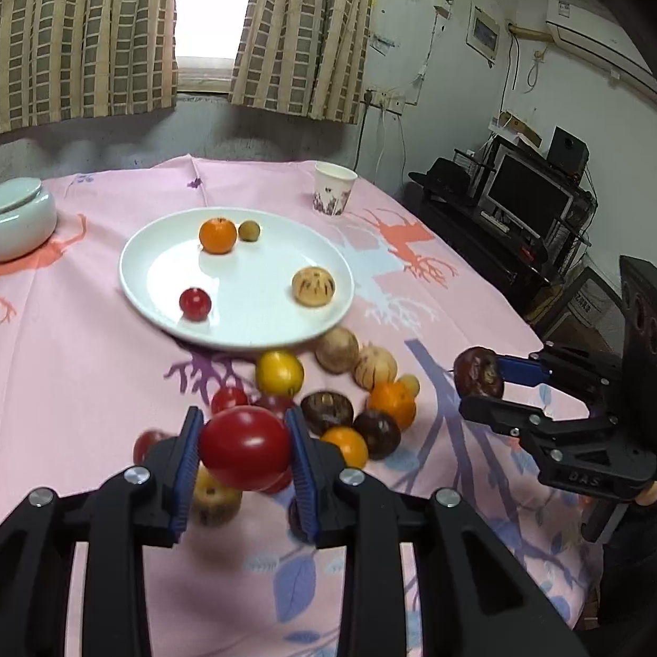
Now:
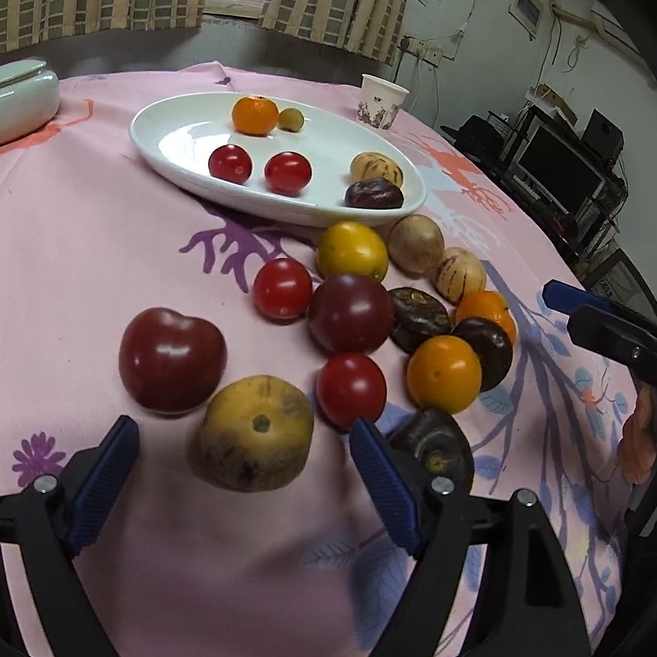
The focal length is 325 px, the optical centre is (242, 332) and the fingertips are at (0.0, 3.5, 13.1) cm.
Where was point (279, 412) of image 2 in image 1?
[220, 485]
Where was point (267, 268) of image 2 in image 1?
[219, 392]
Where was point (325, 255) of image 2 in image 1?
[259, 375]
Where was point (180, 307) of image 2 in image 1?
[167, 425]
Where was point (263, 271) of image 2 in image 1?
[216, 395]
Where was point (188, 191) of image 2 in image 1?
[166, 331]
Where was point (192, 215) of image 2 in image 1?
[170, 350]
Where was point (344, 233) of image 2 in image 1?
[270, 361]
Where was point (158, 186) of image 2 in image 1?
[144, 325]
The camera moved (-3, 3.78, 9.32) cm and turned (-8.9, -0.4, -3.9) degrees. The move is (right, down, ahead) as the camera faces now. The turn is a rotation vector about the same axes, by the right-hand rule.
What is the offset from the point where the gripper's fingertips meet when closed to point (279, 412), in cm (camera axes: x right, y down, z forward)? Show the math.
In image 1: (220, 485)
Lens distortion: small
Without the rotation = (220, 485) rotated by (8.9, 0.4, 3.9) degrees = (215, 425)
Disparity in x = 215 - 279 = -64 px
Pixels from centre = 215 - 242 = -27 px
Depth = (focal length * move right - pixels from centre * move ahead) / disparity = (325 * (-3) - (-27) * 9.32) / (-64) = (-975 - (-251.64)) / (-64) = -723.36 / (-64) = 11.3 cm
Right of the camera = (x - centre x) * depth / focal length = (279 - 242) * 11.3 / 325 = 1.3 cm
Down from the camera = (y - centre y) * depth / focal length = (412 - 332) * 11.3 / 325 = 2.8 cm
Offset = (right, down, depth) - fingertips = (1.3, 2.8, 11.3) - (0.0, 3.5, 13.1) = (1.3, -0.7, -1.8) cm
Would the fingertips close on that exact spot? maybe
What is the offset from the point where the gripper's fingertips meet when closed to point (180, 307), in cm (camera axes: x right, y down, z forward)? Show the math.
In image 1: (167, 425)
Lens distortion: too large to triangulate
Depth ≈ 15.5 cm
Right of the camera = (x - centre x) * depth / focal length = (180 - 242) * 15.5 / 325 = -3.0 cm
Down from the camera = (y - centre y) * depth / focal length = (307 - 332) * 15.5 / 325 = -1.2 cm
Offset = (right, down, depth) - fingertips = (-3.0, -1.2, 15.5) - (0.0, 3.5, 13.1) = (-3.0, -4.7, 2.4) cm
Would the fingertips close on that exact spot? no
